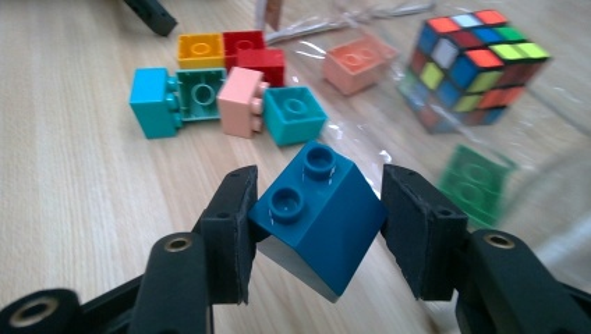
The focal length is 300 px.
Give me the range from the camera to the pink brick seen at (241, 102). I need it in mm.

177 millimeters

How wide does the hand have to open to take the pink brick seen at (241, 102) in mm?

26 millimeters

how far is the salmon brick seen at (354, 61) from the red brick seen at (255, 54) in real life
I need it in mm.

74 millimeters

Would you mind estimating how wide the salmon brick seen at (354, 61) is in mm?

36 millimeters

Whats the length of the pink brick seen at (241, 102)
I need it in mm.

42 millimeters

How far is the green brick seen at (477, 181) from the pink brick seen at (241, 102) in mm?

139 millimeters

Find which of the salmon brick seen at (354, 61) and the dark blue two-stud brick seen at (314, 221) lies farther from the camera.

the salmon brick

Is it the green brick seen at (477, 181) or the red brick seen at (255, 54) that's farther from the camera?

the red brick

